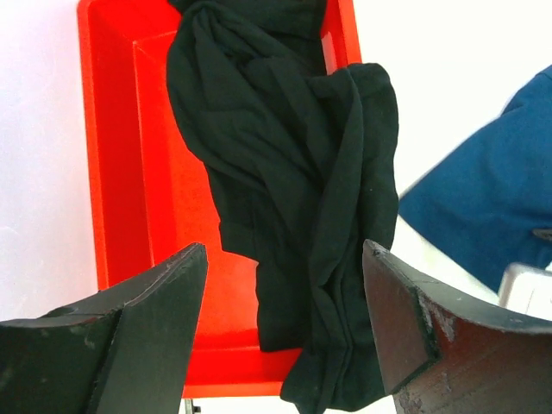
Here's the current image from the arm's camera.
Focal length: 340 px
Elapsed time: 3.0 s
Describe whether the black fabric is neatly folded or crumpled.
Crumpled

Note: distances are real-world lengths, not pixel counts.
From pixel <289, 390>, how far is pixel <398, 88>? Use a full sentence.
The distance of pixel <289, 390> from pixel <398, 88> is about 32.9 centimetres.

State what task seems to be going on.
The gripper seems to be moving black fabric into or out of a red bin.

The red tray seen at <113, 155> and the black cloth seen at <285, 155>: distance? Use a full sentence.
In the real scene, the red tray seen at <113, 155> and the black cloth seen at <285, 155> are separated by 20.3 centimetres, point to point.

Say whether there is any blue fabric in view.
Yes, there is.

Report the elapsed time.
The elapsed time is 3.0 s.

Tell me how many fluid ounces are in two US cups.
16 fluid ounces

